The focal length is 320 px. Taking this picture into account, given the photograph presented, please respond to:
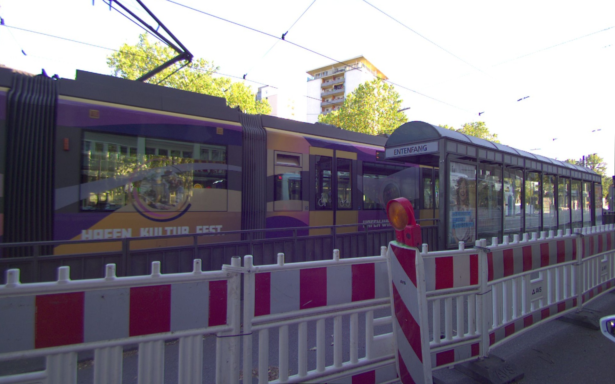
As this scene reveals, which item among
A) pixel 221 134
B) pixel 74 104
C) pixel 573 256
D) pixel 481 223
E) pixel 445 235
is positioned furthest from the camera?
pixel 481 223

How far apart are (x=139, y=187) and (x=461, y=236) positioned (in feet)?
21.7

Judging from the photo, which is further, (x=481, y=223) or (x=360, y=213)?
(x=481, y=223)

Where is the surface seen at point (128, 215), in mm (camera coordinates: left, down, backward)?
(3001, 345, -5224)

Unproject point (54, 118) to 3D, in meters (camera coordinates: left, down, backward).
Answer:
(3.81, -1.09, -4.71)

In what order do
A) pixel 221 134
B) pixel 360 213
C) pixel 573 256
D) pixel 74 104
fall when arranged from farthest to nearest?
1. pixel 360 213
2. pixel 221 134
3. pixel 74 104
4. pixel 573 256

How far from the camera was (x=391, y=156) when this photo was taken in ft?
26.8

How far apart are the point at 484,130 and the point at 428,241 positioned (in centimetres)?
6964

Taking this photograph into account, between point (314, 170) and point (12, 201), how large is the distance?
5.24 metres

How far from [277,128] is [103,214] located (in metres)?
3.69

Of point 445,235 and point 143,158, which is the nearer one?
point 143,158

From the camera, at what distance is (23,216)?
14.7ft

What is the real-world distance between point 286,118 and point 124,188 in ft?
12.0

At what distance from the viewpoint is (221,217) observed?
615 cm

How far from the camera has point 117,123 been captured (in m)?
5.16

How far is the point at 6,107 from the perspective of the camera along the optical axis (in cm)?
442

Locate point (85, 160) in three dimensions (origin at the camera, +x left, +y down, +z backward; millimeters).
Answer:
(3448, -497, -4843)

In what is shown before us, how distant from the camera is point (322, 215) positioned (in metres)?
7.55

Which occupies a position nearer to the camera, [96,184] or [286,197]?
[96,184]

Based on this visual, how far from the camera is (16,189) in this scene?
447 centimetres

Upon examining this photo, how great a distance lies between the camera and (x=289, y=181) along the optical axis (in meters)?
7.03

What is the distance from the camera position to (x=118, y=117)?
5.18 m

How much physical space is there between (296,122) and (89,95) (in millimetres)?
3983
